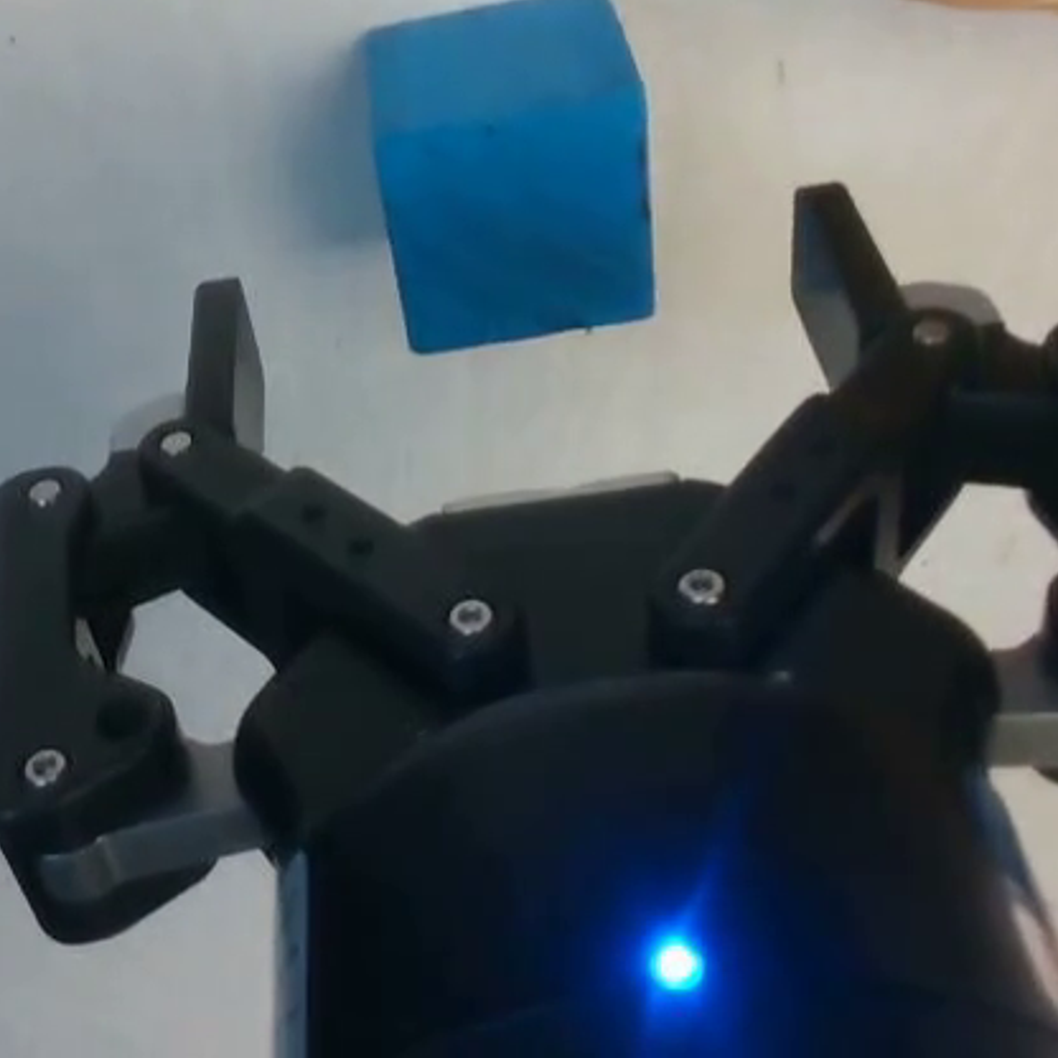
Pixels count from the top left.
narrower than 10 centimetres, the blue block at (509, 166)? Yes.
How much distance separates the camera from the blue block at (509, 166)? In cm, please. 28.1 centimetres.
